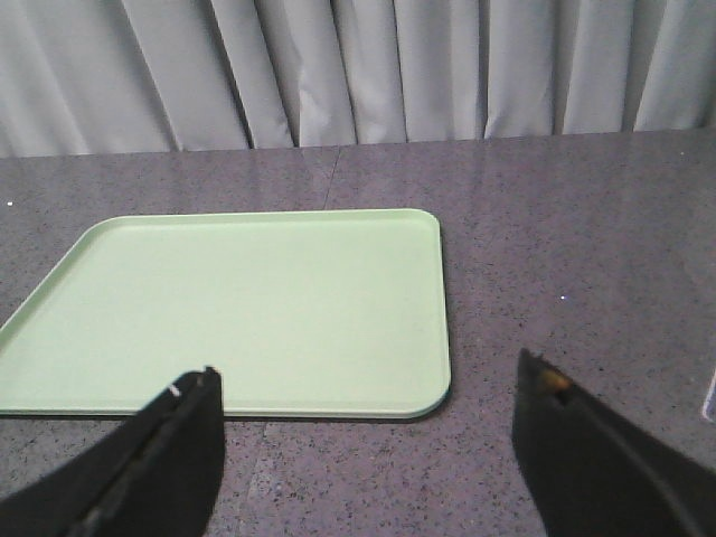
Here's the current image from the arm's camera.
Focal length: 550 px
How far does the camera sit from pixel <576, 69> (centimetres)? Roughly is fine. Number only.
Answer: 68
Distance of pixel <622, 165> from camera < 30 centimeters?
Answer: no
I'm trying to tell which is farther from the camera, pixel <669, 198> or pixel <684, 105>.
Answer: pixel <684, 105>
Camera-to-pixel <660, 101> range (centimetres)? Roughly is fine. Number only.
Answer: 69
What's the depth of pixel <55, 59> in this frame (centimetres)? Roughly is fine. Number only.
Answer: 74
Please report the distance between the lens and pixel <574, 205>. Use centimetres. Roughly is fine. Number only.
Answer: 59
